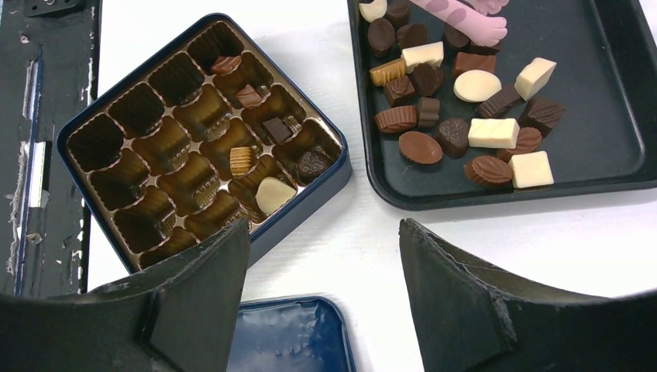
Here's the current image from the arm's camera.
From this vantage point, how far off is the spot at (462, 114)?
(A) 22.0 inches
(B) 11.6 inches

(B) 11.6 inches

Report the depth value at the spot at (156, 56).
(A) 7.7 inches
(B) 11.2 inches
(C) 16.4 inches
(D) 23.8 inches

(B) 11.2 inches

How far is the spot at (166, 166) from me, looking through this camera?
(A) 4.4 inches
(B) 7.3 inches
(C) 12.2 inches

(C) 12.2 inches

Work out how far the spot at (229, 56) is from the camera's viewpoint.
(A) 5.0 inches
(B) 12.5 inches
(C) 7.9 inches

(B) 12.5 inches

Where along the depth axis is the spot at (467, 91), counting from the camera?
(A) 37.4 inches
(B) 11.2 inches
(C) 6.2 inches
(D) 20.5 inches

(B) 11.2 inches

At what distance from the camera does the spot at (154, 134) appear?
(A) 1.7 inches
(B) 3.2 inches
(C) 11.3 inches
(D) 6.1 inches

(C) 11.3 inches

